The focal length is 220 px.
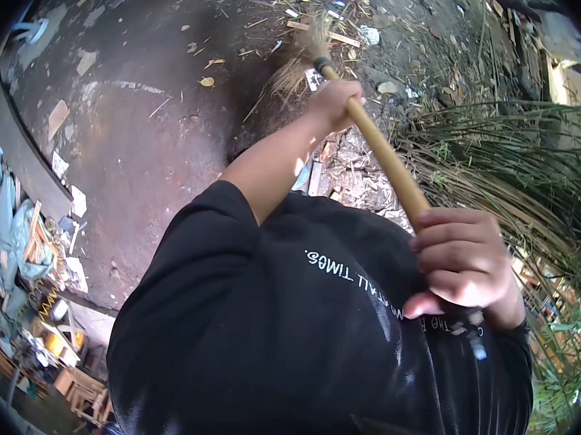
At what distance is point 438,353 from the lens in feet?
0.444

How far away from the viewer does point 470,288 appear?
11.8cm

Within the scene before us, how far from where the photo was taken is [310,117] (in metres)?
0.372

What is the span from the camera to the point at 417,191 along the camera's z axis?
214 millimetres

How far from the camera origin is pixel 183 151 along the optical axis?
1146mm

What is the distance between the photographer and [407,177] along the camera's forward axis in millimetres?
229

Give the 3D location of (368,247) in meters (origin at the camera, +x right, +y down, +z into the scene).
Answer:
(0.094, 0.036, 0.257)

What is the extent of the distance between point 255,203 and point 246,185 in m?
0.029

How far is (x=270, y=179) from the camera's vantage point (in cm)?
32.8

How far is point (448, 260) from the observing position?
14.2cm

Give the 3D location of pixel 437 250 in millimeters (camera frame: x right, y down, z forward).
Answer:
(121, 26, 153)

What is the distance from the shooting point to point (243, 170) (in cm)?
31.6

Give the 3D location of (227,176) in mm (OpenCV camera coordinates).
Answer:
(-90, -59, 311)
